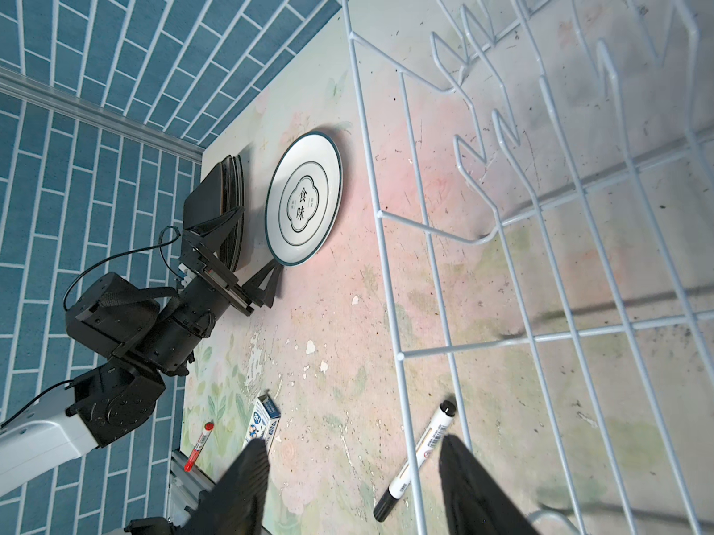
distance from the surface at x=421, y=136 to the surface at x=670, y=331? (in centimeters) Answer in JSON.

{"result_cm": 25}

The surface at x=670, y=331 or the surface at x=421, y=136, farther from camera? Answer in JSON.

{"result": "surface at x=421, y=136"}

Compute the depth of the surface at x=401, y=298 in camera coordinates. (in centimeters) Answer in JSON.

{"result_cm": 31}

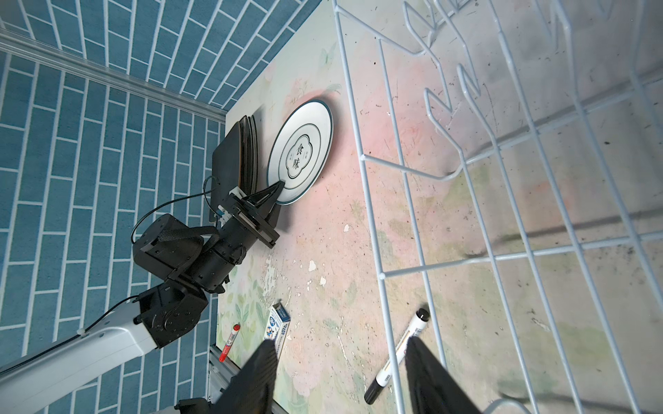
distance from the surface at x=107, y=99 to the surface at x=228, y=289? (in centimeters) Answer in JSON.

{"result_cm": 59}

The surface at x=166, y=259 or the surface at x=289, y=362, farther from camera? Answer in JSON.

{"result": "surface at x=289, y=362"}

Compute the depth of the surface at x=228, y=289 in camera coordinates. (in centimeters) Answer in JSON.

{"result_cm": 67}

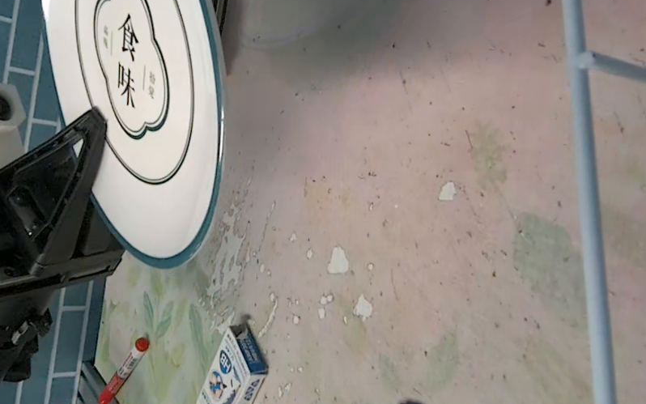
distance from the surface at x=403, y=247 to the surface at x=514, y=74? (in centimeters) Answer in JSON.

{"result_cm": 11}

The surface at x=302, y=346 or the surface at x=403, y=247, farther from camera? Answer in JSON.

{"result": "surface at x=302, y=346"}

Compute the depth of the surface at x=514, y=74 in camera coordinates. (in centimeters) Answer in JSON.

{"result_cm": 30}

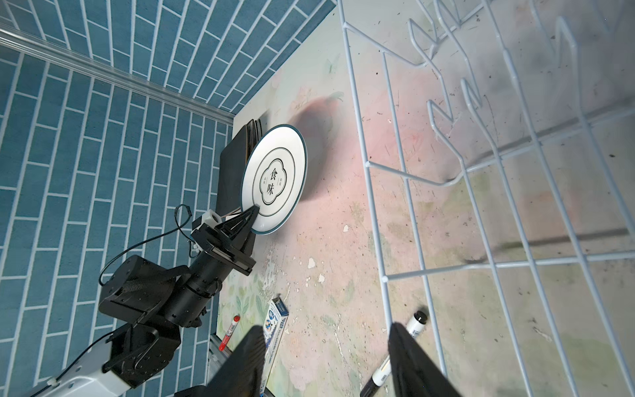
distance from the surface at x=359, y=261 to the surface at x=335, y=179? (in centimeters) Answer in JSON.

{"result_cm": 13}

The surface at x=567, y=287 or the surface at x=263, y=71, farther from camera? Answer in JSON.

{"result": "surface at x=263, y=71"}

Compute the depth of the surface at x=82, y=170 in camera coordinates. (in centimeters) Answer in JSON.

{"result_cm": 60}

